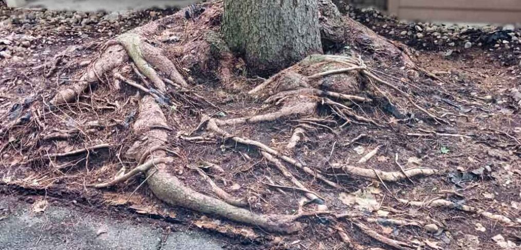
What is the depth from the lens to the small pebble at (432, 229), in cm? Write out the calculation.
Opposite edges: (423, 228), (439, 228)
Physical size across the view ≈ 8.4 cm
Size in pixels = 439 - 423 = 16 px
Focal length ≈ 480 px
Depth = focal length × physical size / size in pixels = 480 × 8.4 / 16 = 252.0 cm
